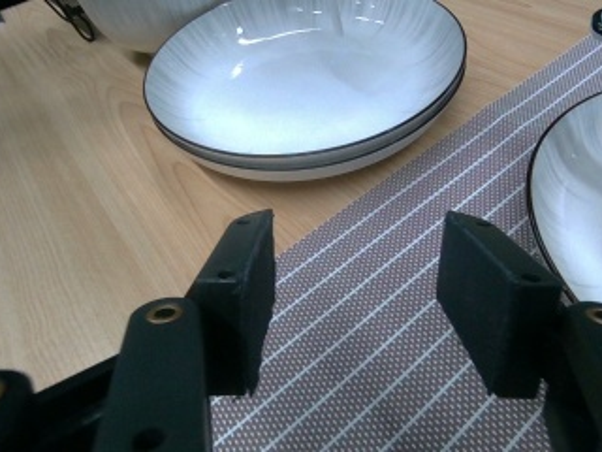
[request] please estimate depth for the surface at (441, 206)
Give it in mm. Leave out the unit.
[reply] 194
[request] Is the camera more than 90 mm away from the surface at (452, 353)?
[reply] Yep.
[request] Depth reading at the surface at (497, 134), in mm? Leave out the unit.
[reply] 219
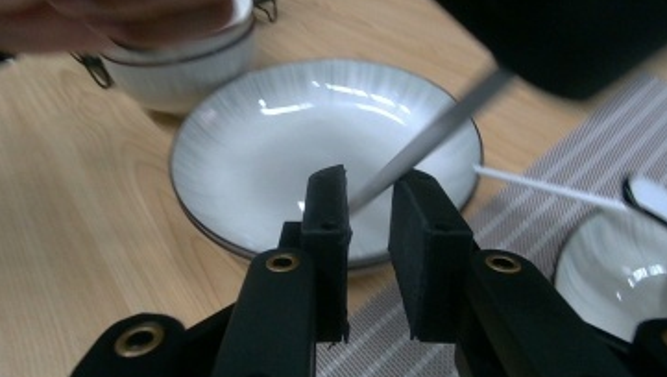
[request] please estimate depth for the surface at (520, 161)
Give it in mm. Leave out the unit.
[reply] 273
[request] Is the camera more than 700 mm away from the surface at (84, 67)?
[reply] Nope.
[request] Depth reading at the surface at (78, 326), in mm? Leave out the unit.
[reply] 197
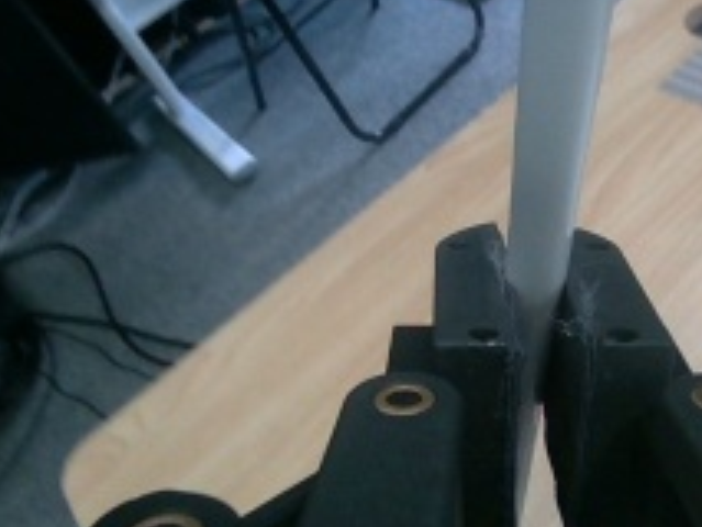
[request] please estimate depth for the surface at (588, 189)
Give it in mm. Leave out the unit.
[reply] 451
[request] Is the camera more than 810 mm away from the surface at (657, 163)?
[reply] Nope.
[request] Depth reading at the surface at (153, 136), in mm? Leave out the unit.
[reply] 1926
